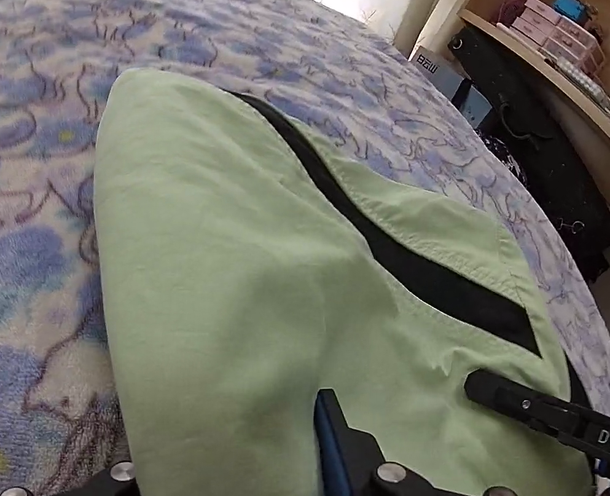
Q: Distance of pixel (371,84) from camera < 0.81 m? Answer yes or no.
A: Yes
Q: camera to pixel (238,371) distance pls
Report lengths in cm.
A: Approx. 9.3 cm
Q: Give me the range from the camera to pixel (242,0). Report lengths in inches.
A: Approx. 24.8 in
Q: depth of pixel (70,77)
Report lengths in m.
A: Approx. 0.266 m
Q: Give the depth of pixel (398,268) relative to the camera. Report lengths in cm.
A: Approx. 22.6 cm
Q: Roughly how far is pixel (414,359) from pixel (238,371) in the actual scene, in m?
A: Approx. 0.117 m
